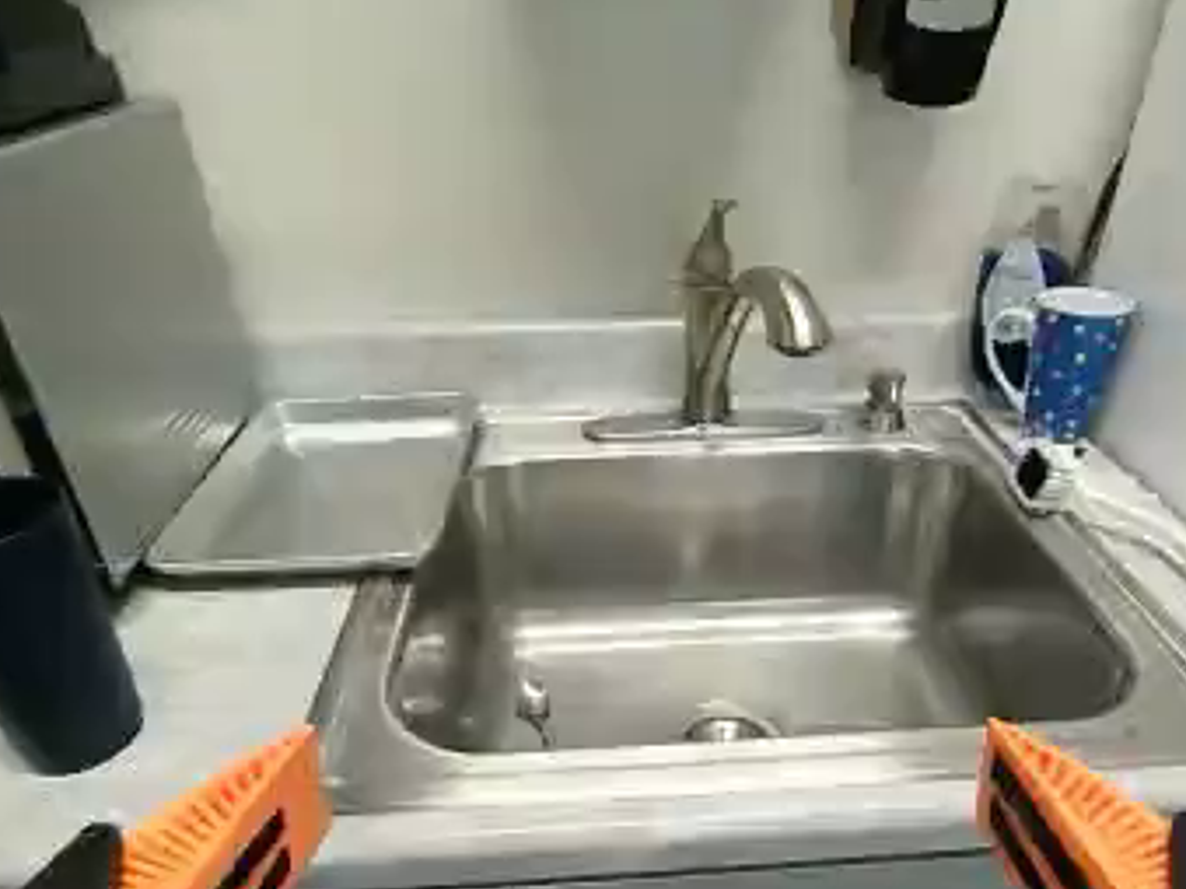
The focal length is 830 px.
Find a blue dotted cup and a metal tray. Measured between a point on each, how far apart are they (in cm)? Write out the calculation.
Blue dotted cup: at (1075, 327), depth ≈ 81.3 cm
Metal tray: at (337, 484), depth ≈ 80.9 cm
Difference in the image plane ≈ 73.6 cm
Depth difference = 81.3 - 80.9 = 0.4 cm
Straight-line distance = √(difference in the image plane² + depth difference²) = √(73.6² + 0.4²) = 73.6 cm
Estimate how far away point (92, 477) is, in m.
0.595
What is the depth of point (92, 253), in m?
0.602
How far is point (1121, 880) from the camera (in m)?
0.128
